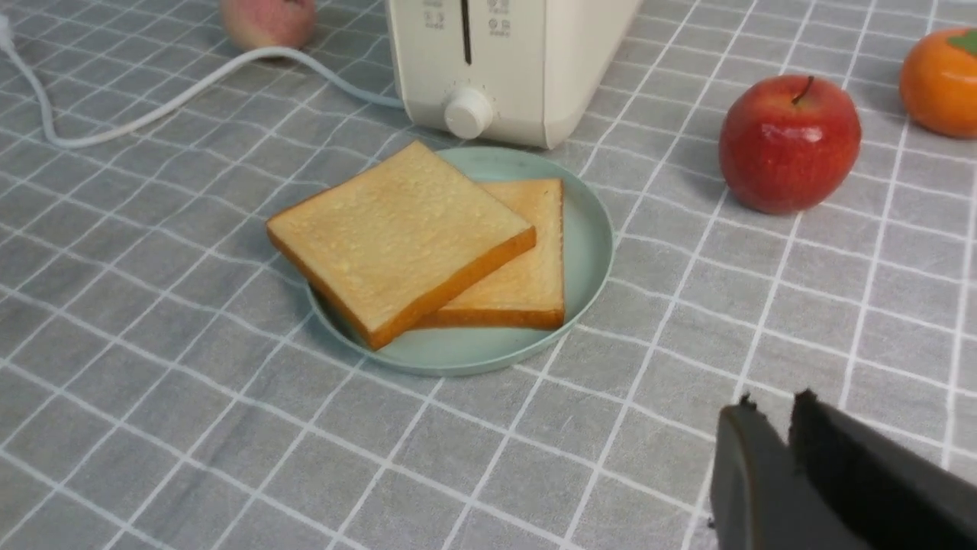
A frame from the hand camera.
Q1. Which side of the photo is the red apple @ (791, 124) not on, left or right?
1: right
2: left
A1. 2

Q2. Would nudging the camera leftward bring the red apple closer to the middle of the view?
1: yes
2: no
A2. 2

